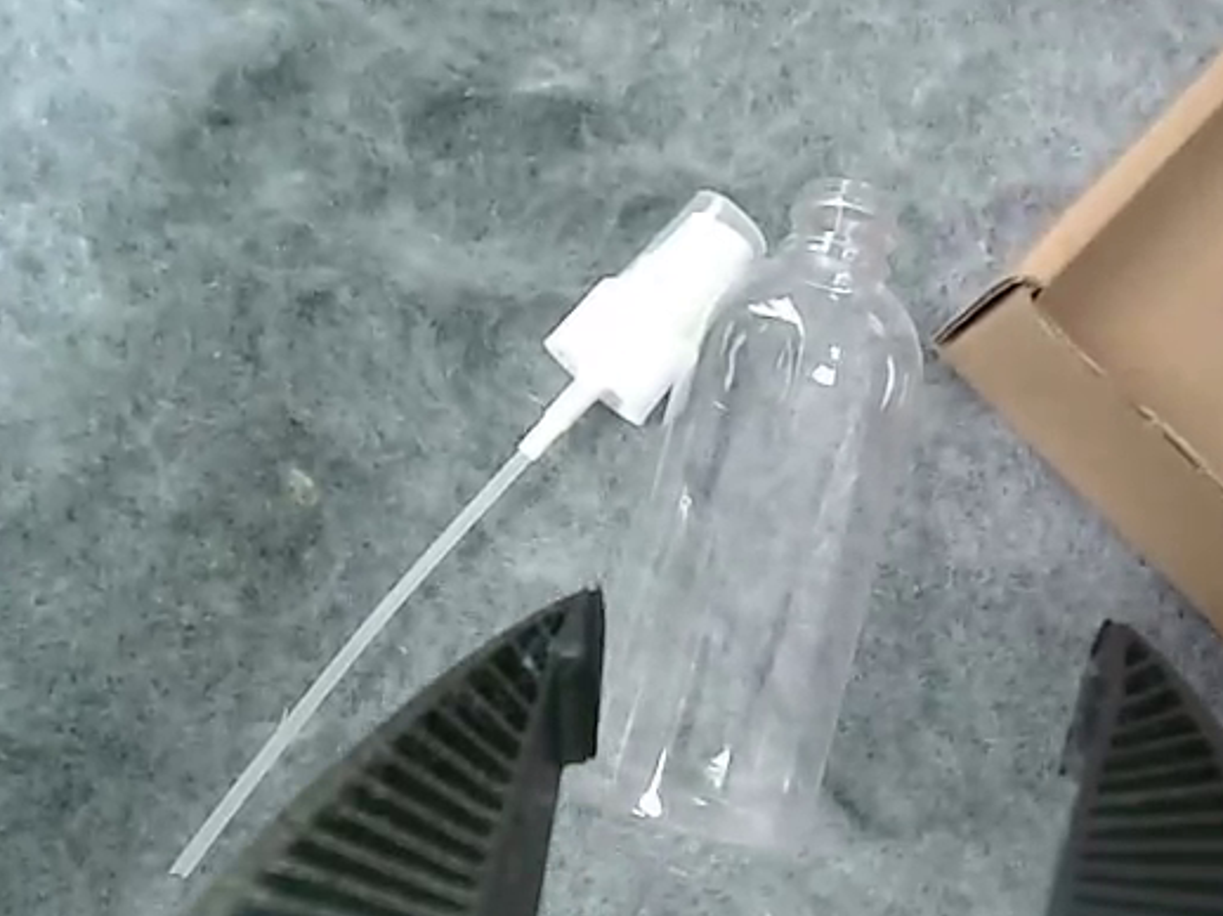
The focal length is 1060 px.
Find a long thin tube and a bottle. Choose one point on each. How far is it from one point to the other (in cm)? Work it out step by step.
Long thin tube: at (211, 829), depth ~ 19.7 cm
Bottle: at (742, 593), depth ~ 20.3 cm
Offset across the image ~ 10.7 cm
Depth offset = 20.3 - 19.7 = 0.6 cm
Distance = sqrt(offset across the image**2 + depth offset**2) = sqrt(10.7**2 + 0.6**2) = 10.7 cm
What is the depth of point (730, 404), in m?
0.206
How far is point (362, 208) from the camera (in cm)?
20.9
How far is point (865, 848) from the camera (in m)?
0.198
